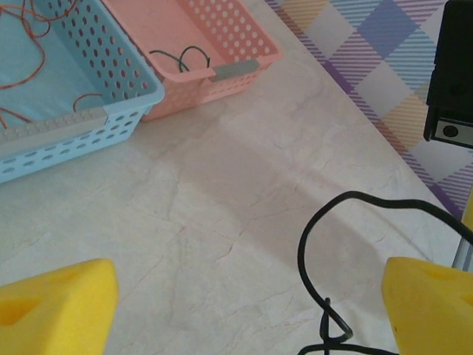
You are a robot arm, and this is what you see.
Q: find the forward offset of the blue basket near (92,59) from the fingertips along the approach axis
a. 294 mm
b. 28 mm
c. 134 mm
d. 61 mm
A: a. 294 mm
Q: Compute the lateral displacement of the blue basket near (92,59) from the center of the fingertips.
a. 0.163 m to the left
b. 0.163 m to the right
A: a. 0.163 m to the left
